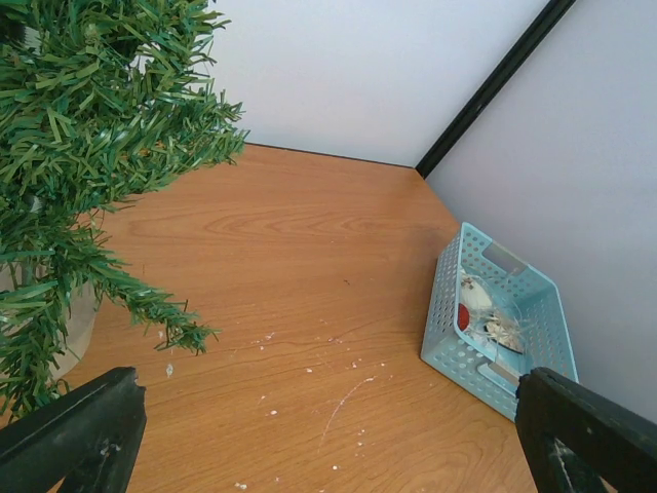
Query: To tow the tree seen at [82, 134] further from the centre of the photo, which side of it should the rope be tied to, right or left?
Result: left
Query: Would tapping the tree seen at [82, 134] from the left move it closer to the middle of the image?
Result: yes
